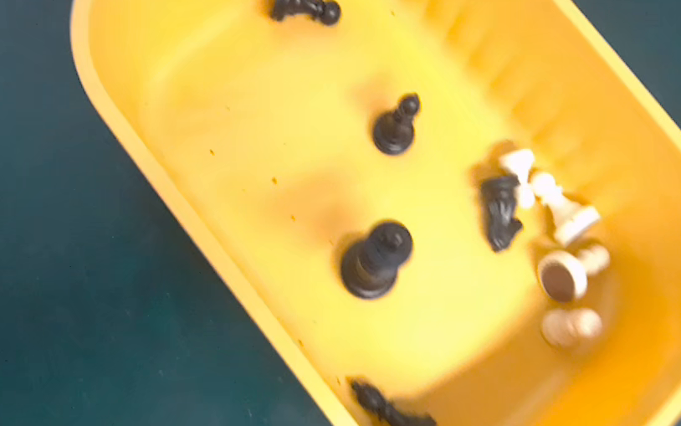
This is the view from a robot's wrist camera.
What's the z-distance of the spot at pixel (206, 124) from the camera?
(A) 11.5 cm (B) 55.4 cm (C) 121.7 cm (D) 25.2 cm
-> (D) 25.2 cm
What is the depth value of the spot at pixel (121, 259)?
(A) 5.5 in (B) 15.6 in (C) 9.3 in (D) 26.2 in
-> (C) 9.3 in
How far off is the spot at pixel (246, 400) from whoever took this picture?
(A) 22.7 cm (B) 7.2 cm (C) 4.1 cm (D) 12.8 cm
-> (A) 22.7 cm
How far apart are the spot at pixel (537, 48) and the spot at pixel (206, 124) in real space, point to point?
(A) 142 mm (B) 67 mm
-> (A) 142 mm
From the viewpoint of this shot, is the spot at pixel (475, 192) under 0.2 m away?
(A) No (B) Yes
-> (A) No
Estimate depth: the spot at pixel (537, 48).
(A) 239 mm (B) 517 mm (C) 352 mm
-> (A) 239 mm
